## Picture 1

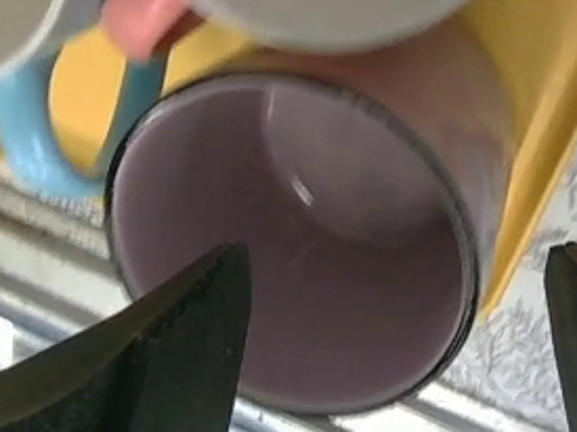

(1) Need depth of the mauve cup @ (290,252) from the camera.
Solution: about 0.242 m
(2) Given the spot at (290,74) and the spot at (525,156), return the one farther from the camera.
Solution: the spot at (525,156)
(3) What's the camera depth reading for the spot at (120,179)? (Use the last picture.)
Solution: about 0.195 m
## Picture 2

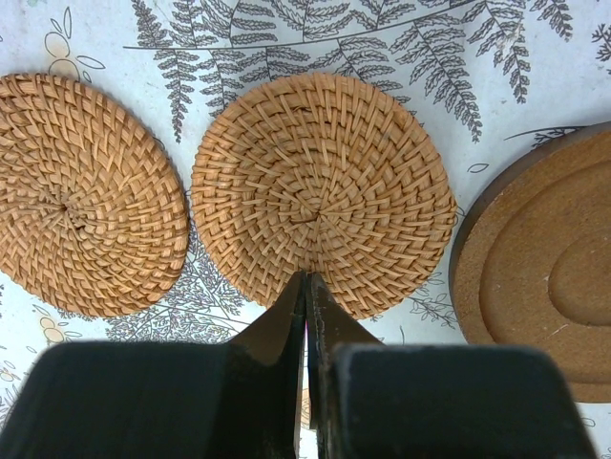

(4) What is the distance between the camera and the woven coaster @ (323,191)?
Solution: about 0.136 m
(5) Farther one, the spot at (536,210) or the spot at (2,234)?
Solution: the spot at (2,234)
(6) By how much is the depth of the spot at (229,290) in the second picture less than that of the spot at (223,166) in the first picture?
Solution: 0.063 m
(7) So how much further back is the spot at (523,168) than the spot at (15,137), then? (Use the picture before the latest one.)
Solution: about 0.061 m
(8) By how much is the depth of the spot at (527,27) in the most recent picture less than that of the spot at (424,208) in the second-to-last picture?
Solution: 0.121 m
